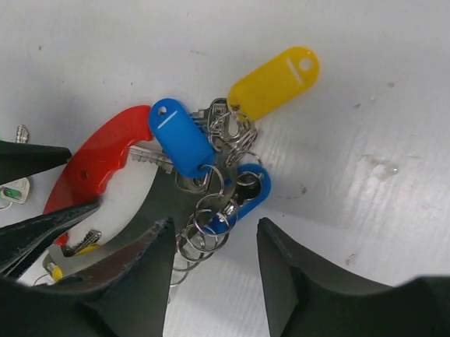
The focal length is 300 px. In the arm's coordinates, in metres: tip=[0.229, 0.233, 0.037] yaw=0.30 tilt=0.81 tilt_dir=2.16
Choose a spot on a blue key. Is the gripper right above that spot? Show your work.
Blue key: pixel (185, 145)
Where the gripper would land: (223, 219)
Error right in the image ~ -0.020 m
Error up in the image ~ 0.039 m
Image right, in the arm's axes = (cos(yaw), sin(yaw)) = (cos(0.30), sin(0.30)) = (0.955, 0.296)
Image up, in the arm's axes = (-sin(yaw), cos(yaw)) = (-0.296, 0.955)
Move = error right * image right + error up * image up = -0.020 * (0.955, 0.296) + 0.039 * (-0.296, 0.955) = (-0.031, 0.031) m
Goal = tip + move = (0.229, 0.233) + (-0.031, 0.031) = (0.198, 0.264) m
Distance to move = sqrt((-0.031)**2 + 0.031**2) = 0.044 m
Lined up (within 0.02 m)? 0.044 >= 0.02, so no
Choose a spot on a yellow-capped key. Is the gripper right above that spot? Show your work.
Yellow-capped key: pixel (291, 73)
Where the gripper would land: (223, 219)
Error right in the image ~ 0.033 m
Error up in the image ~ 0.075 m
Image right, in the arm's axes = (cos(yaw), sin(yaw)) = (cos(0.30), sin(0.30)) = (0.955, 0.296)
Image up, in the arm's axes = (-sin(yaw), cos(yaw)) = (-0.296, 0.955)
Move = error right * image right + error up * image up = 0.033 * (0.955, 0.296) + 0.075 * (-0.296, 0.955) = (0.009, 0.081) m
Goal = tip + move = (0.229, 0.233) + (0.009, 0.081) = (0.238, 0.314) m
Distance to move = sqrt(0.009**2 + 0.081**2) = 0.081 m
Lined up (within 0.02 m)? 0.081 >= 0.02, so no
